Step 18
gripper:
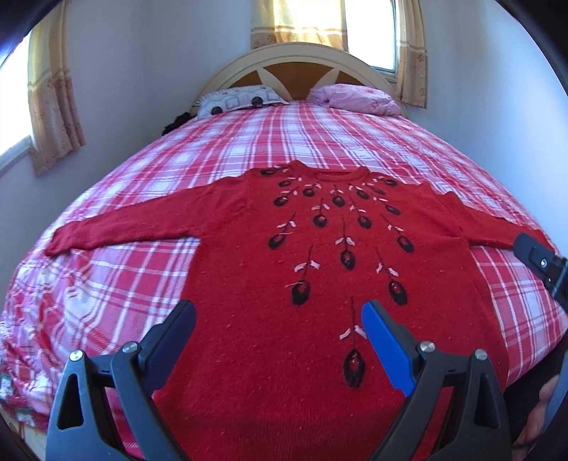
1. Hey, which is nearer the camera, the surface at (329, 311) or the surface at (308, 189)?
surface at (329, 311)
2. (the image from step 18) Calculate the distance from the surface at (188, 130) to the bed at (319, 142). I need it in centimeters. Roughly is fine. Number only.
61
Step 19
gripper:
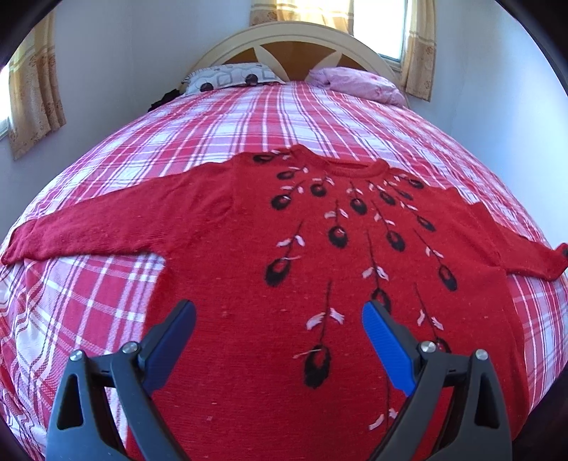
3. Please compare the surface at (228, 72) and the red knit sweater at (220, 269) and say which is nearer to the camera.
red knit sweater at (220, 269)
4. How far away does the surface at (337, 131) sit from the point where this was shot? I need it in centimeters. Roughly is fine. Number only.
43
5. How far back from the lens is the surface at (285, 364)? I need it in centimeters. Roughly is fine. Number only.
12
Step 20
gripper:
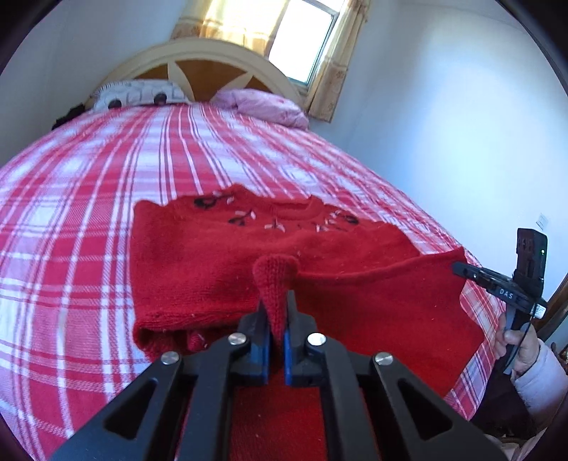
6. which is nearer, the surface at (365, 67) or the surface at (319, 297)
surface at (319, 297)
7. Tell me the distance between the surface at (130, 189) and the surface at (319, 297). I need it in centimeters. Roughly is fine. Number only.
27
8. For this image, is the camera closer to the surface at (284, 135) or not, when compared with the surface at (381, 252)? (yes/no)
No.
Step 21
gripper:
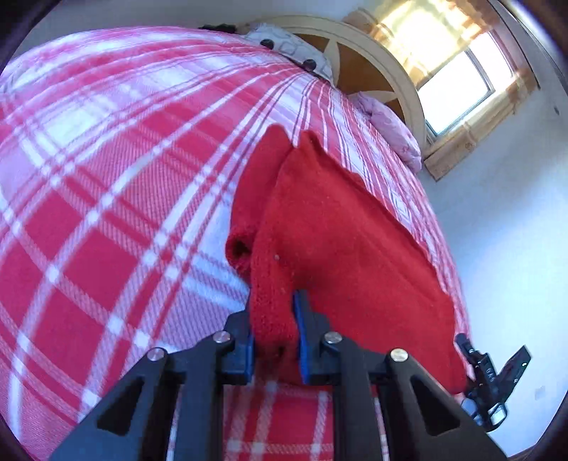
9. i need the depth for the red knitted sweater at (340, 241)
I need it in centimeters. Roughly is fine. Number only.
16
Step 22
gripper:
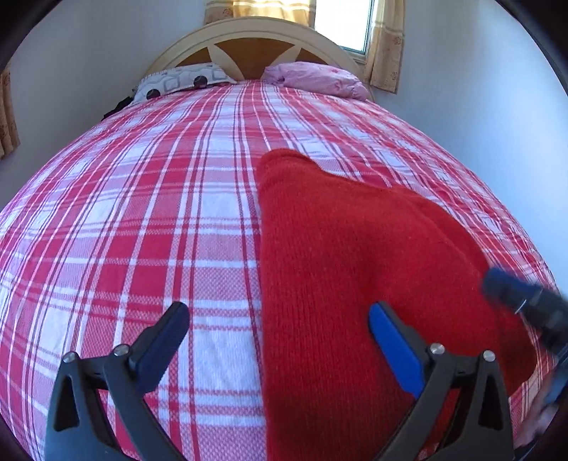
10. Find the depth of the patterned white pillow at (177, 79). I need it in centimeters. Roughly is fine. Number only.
80
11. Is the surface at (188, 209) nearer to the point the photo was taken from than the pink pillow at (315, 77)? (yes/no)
Yes.
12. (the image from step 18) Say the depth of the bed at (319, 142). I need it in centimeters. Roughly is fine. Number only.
56
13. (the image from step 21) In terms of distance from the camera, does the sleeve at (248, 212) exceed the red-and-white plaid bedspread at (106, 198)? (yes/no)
Yes.
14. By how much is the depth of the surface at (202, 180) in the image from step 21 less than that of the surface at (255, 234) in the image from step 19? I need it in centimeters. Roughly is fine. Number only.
5
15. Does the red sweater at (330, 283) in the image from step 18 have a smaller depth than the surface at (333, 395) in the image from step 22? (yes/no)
No.
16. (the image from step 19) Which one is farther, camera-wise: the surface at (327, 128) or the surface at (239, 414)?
surface at (327, 128)
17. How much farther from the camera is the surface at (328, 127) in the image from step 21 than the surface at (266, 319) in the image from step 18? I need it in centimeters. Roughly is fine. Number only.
20
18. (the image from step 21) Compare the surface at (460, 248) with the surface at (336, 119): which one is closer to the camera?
surface at (336, 119)
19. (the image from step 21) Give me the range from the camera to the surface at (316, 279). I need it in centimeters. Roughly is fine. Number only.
13
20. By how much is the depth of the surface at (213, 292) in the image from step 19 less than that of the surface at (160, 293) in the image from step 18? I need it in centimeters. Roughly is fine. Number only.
6
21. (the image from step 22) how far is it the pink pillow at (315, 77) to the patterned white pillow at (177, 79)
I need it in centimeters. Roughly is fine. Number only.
71
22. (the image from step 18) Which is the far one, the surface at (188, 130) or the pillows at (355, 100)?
pillows at (355, 100)
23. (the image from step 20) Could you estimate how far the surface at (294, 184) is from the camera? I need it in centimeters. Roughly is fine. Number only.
41
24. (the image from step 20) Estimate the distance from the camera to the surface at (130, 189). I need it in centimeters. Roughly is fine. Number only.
24
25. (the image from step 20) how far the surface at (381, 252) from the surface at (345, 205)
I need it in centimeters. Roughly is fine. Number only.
17
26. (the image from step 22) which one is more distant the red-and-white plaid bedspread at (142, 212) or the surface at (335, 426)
red-and-white plaid bedspread at (142, 212)
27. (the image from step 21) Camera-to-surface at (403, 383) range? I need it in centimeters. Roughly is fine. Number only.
5
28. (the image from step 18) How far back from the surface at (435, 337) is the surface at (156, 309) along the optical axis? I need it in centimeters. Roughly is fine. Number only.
5
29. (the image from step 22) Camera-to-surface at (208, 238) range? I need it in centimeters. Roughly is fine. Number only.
19
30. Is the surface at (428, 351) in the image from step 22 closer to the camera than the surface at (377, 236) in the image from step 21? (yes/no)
Yes.
